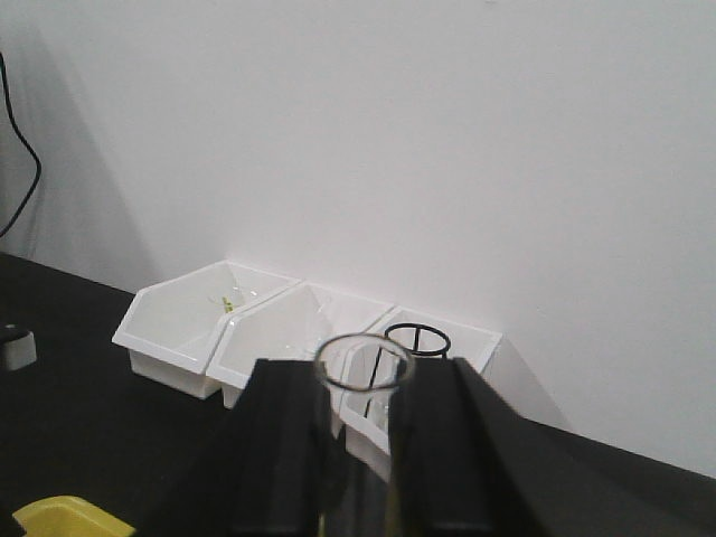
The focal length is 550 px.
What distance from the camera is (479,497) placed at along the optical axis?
0.256 ft

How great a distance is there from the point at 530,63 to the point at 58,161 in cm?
88.8

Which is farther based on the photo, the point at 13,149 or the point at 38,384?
the point at 13,149

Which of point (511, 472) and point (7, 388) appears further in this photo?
point (7, 388)

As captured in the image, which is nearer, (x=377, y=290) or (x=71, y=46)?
(x=377, y=290)

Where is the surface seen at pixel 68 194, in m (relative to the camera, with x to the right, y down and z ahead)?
(-0.565, -0.111, 1.086)

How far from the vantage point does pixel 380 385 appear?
0.342 ft

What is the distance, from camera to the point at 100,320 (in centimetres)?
94.7

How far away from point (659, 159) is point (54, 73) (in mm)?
1013

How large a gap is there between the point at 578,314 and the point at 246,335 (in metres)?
0.435

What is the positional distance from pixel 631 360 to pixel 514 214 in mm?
234

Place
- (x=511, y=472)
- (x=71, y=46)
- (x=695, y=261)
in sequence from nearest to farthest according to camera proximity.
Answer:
(x=511, y=472) < (x=695, y=261) < (x=71, y=46)

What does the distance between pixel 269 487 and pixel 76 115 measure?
1115 mm

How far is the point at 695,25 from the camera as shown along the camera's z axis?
0.598 meters

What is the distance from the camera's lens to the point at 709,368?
0.660m

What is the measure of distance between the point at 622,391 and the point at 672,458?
0.101 m

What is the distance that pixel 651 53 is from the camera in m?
0.621

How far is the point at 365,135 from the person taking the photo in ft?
2.585

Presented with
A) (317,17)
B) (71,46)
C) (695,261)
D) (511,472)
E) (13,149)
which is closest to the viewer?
(511,472)

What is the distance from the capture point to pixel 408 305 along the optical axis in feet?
2.681

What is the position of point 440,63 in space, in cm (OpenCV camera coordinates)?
(10.7, -24.5, 72.2)

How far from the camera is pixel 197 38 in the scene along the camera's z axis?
2.870ft

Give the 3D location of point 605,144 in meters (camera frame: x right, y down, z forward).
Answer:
(0.295, -0.126, 0.661)
